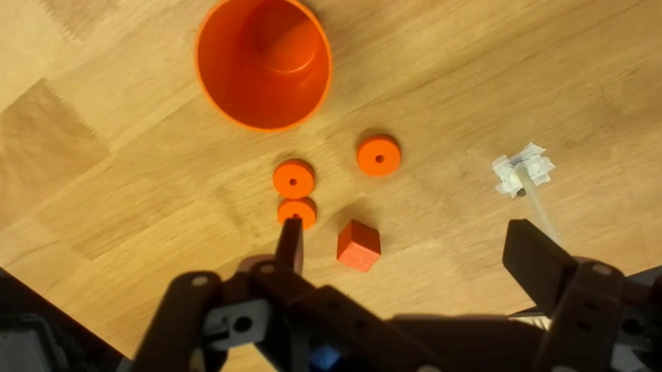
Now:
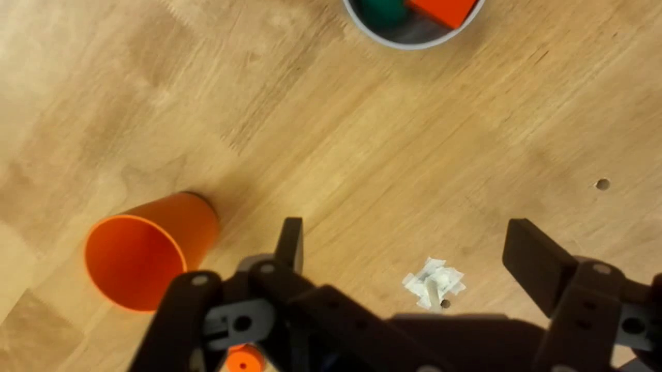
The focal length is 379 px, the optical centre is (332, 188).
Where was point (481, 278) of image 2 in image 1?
[568, 173]
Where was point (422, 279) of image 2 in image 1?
[513, 163]
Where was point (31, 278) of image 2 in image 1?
[50, 66]
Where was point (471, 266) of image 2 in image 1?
[565, 160]
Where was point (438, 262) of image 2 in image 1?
[538, 149]
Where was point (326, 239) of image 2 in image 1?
[435, 100]
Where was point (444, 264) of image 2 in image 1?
[541, 153]
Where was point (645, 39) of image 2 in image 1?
out of view
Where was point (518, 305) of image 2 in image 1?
[586, 205]
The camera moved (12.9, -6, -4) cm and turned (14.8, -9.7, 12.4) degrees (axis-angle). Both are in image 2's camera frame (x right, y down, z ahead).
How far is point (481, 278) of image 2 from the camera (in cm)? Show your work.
Match in image 1: (568, 173)
Lens distortion: small
Without the rotation = (568, 173) rotated by (-14.8, 9.7, -12.4) degrees = (671, 210)
Parallax in x = 671 - 481 = 190 px
Pixels from centre = 671 - 332 = 339 px
Depth = (focal length × move right - pixels from centre × move ahead) / parallax = (379 × 12.9 - 339 × (-4)) / 190 = (4889.1 - (-1356)) / 190 = 6245.1 / 190 = 32.9 cm
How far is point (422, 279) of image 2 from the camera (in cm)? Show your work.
Match in image 1: (513, 163)
Lens distortion: small
Without the rotation = (513, 163) rotated by (-14.8, 9.7, -12.4) degrees = (600, 213)
Parallax in x = 600 - 422 = 178 px
Pixels from centre = 600 - 332 = 268 px
Depth = (focal length × move right - pixels from centre × move ahead) / parallax = (379 × 12.9 - 268 × (-4)) / 178 = (4889.1 - (-1072)) / 178 = 5961.1 / 178 = 33.5 cm
